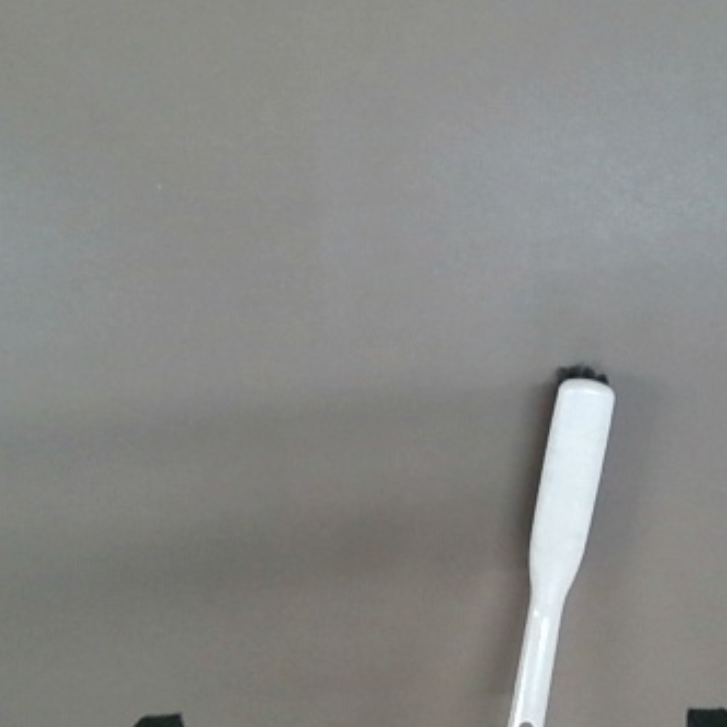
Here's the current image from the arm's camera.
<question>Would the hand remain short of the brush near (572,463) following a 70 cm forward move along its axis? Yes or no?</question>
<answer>no</answer>
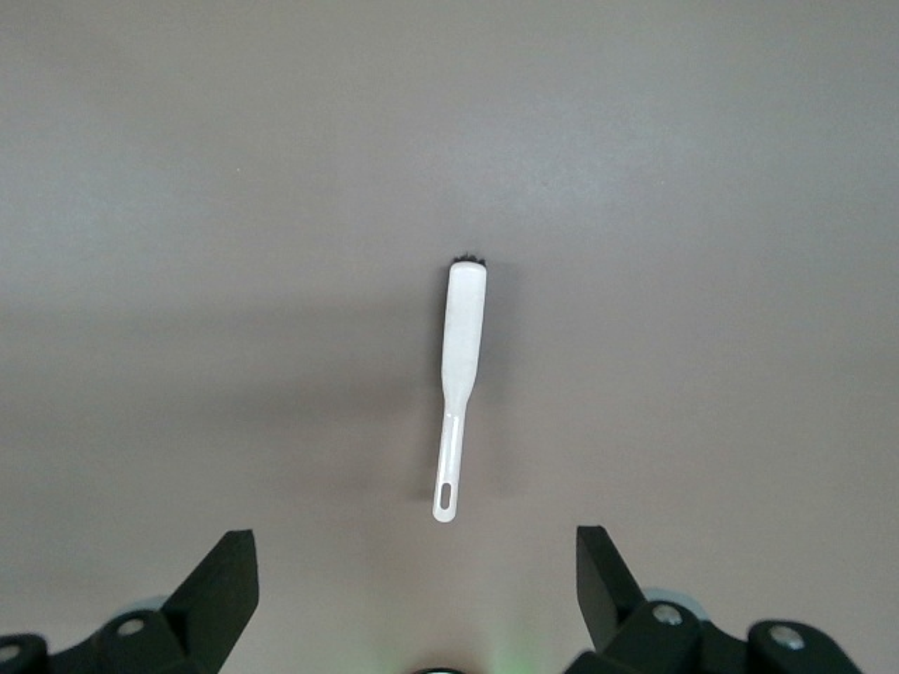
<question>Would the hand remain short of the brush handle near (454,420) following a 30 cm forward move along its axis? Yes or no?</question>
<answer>yes</answer>
